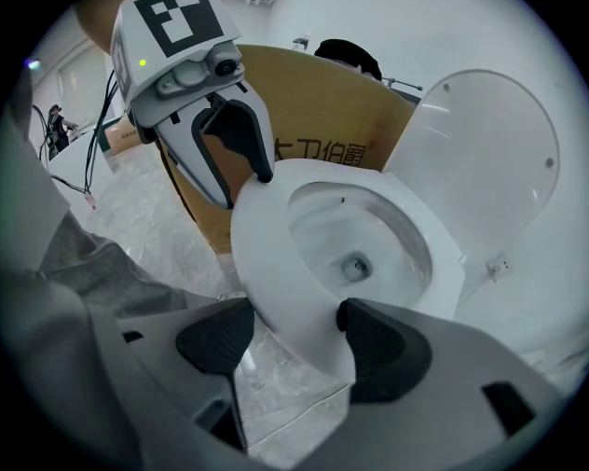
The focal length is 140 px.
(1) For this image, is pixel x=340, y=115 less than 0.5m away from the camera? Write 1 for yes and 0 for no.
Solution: 1
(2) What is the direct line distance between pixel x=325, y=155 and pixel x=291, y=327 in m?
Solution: 0.424
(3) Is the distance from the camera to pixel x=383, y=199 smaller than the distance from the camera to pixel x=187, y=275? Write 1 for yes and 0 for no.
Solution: 1
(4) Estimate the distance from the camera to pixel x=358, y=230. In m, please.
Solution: 0.412
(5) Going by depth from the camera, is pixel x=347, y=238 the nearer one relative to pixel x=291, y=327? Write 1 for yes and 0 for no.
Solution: 0
